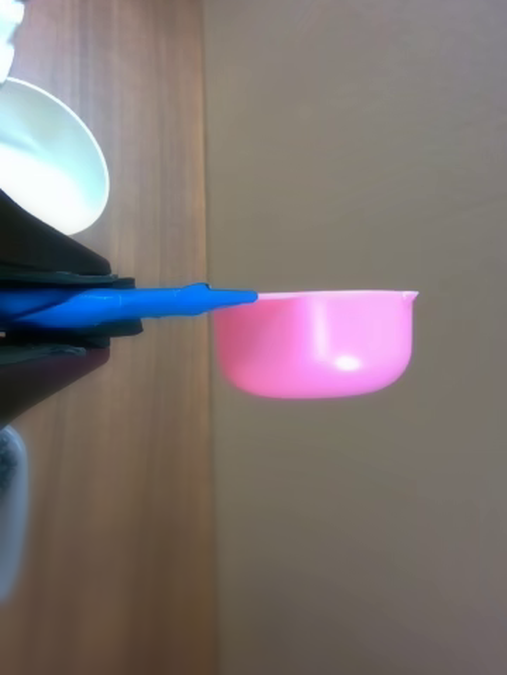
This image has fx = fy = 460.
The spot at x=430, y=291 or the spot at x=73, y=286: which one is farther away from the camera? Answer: The spot at x=430, y=291
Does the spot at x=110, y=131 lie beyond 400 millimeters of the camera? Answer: Yes
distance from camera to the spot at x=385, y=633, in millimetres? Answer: 467 millimeters
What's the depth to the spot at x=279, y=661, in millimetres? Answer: 545 millimeters
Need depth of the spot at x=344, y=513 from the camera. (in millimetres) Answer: 517 millimeters
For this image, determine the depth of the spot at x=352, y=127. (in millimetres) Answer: 592 millimeters
